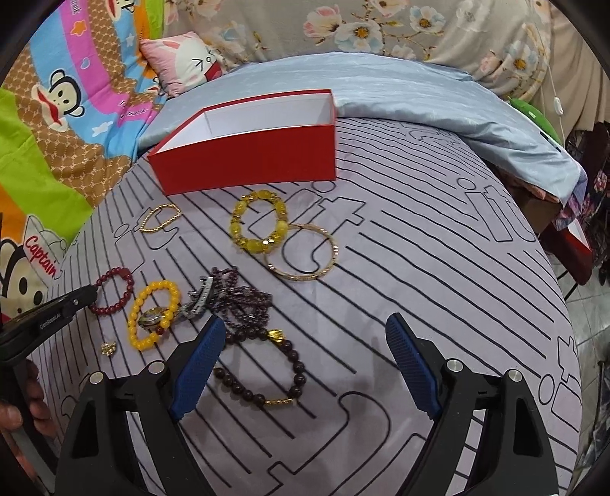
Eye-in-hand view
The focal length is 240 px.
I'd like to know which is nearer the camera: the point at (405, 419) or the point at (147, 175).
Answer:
the point at (405, 419)
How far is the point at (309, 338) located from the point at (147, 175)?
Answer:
0.386 m
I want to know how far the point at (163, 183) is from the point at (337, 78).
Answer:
0.528 m
